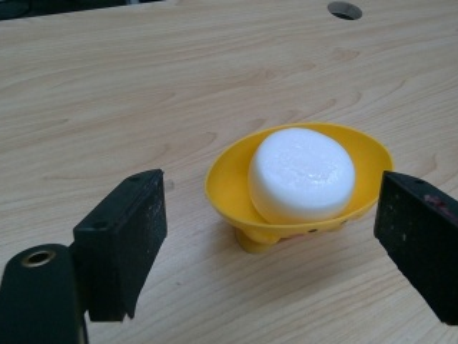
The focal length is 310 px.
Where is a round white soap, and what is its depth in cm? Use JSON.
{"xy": [302, 168], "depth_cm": 18.7}
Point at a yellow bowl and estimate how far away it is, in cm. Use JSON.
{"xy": [259, 234], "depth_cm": 18.3}
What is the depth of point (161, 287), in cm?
20.1
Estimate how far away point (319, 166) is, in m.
0.19
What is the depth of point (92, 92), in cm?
29.6
